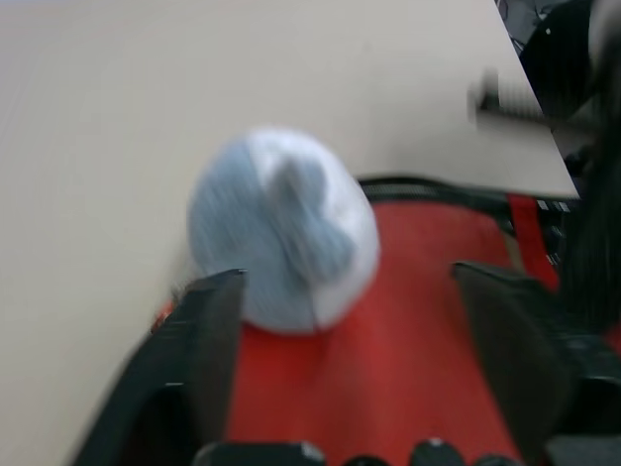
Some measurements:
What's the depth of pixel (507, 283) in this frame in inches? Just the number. 3.3
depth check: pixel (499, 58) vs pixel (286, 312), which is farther pixel (499, 58)
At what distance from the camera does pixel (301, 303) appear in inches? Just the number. 5.6
